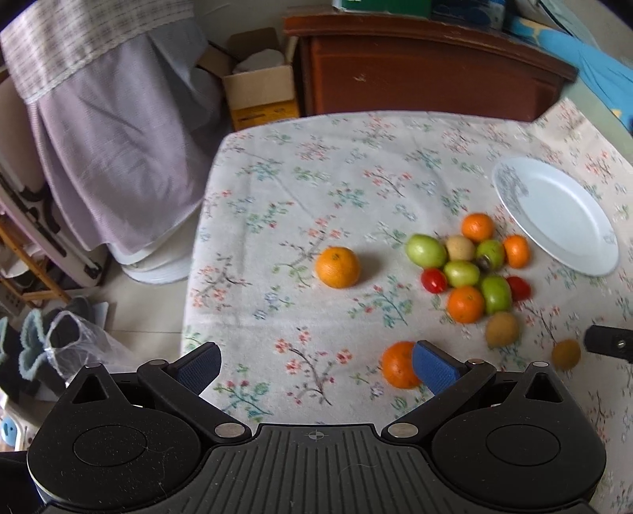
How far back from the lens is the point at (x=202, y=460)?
4.9cm.
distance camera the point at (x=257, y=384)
19.2cm.
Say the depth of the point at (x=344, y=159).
34.0cm.
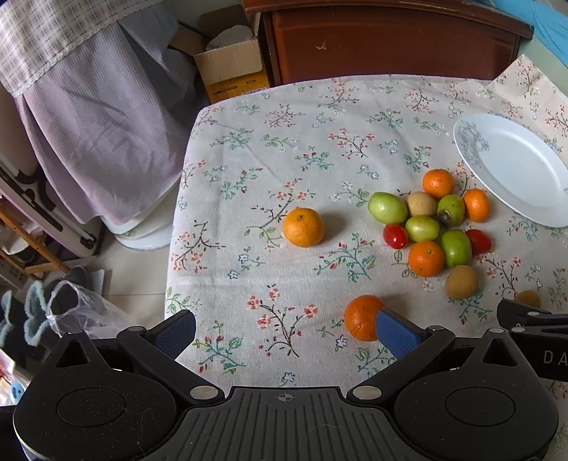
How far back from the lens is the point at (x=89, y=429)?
3.7cm.
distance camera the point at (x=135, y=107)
41.3cm.
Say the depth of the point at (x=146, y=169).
51.2cm.
